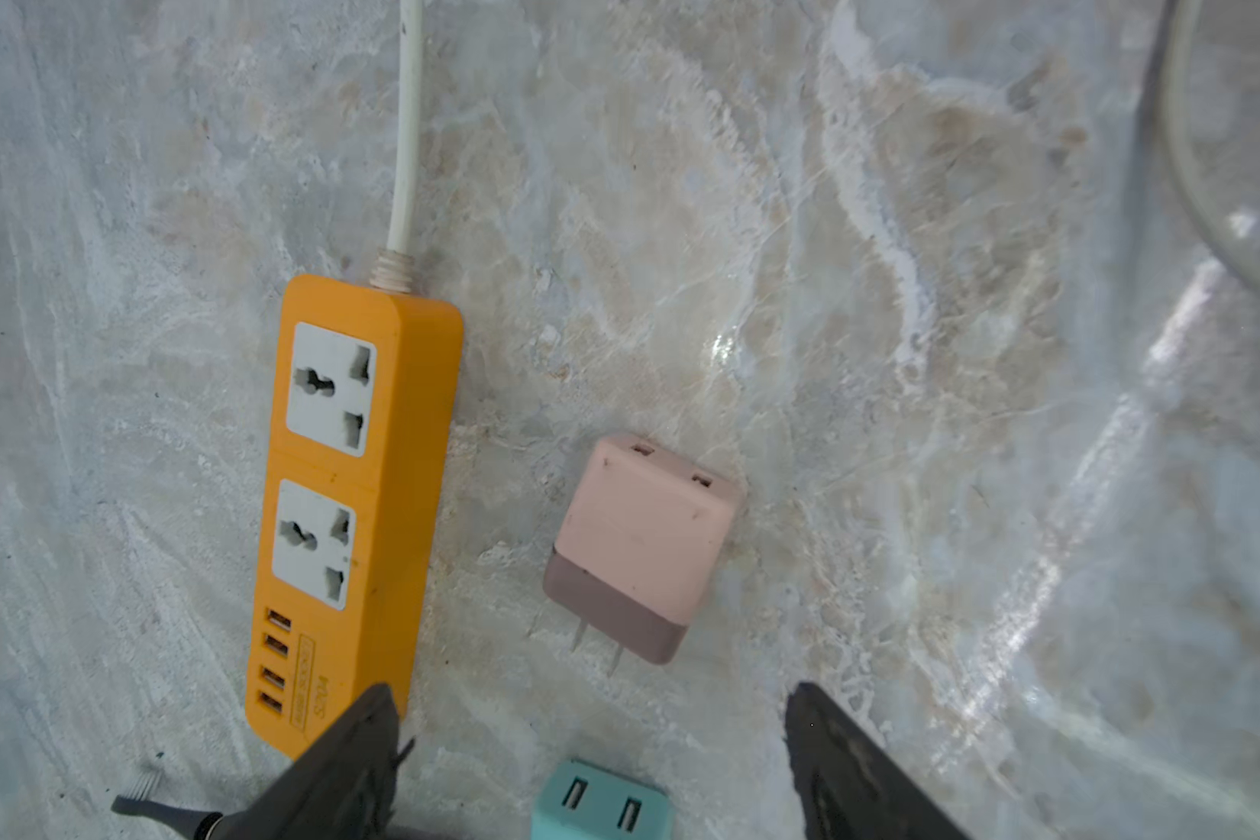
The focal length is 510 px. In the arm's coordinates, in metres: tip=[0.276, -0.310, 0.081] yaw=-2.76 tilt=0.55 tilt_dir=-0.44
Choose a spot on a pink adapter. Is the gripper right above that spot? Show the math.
Pink adapter: pixel (638, 550)
Where the gripper would land: (654, 613)
Offset right in the image ≈ -0.004 m
Offset up in the image ≈ 0.014 m
Image right, in the arm's axes = (cos(yaw), sin(yaw)) = (cos(-2.76), sin(-2.76)) = (-0.928, -0.372)
Image up, in the arm's axes = (-sin(yaw), cos(yaw)) = (0.372, -0.928)
Move = offset right * image right + offset up * image up = -0.004 * (-0.928, -0.372) + 0.014 * (0.372, -0.928) = (0.009, -0.012) m
New position = tip + move = (0.276, -0.310) + (0.009, -0.012) = (0.285, -0.322) m
Distance to move = sqrt(0.009^2 + (-0.012)^2) = 0.015 m
Lined up (within 0.02 m)? 0.015 < 0.02, so yes
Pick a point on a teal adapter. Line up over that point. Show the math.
Teal adapter: pixel (598, 818)
Where the gripper would land: (654, 613)
Offset right in the image ≈ -0.019 m
Offset up in the image ≈ -0.067 m
Image right, in the arm's axes = (cos(yaw), sin(yaw)) = (cos(-2.76), sin(-2.76)) = (-0.928, -0.372)
Image up, in the arm's axes = (-sin(yaw), cos(yaw)) = (0.372, -0.928)
Move = offset right * image right + offset up * image up = -0.019 * (-0.928, -0.372) + (-0.067) * (0.372, -0.928) = (-0.007, 0.069) m
New position = tip + move = (0.276, -0.310) + (-0.007, 0.069) = (0.269, -0.241) m
Distance to move = sqrt((-0.007)^2 + 0.069^2) = 0.069 m
Lined up before the move (within 0.02 m)? 0.069 >= 0.02, so no
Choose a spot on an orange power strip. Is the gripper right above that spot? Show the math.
Orange power strip: pixel (357, 502)
Where the gripper would land: (654, 613)
Offset right in the image ≈ -0.095 m
Offset up in the image ≈ 0.019 m
Image right, in the arm's axes = (cos(yaw), sin(yaw)) = (cos(-2.76), sin(-2.76)) = (-0.928, -0.372)
Image up, in the arm's axes = (-sin(yaw), cos(yaw)) = (0.372, -0.928)
Move = offset right * image right + offset up * image up = -0.095 * (-0.928, -0.372) + 0.019 * (0.372, -0.928) = (0.095, 0.018) m
New position = tip + move = (0.276, -0.310) + (0.095, 0.018) = (0.371, -0.292) m
Distance to move = sqrt(0.095^2 + 0.018^2) = 0.097 m
Lined up (within 0.02 m)? 0.097 >= 0.02, so no
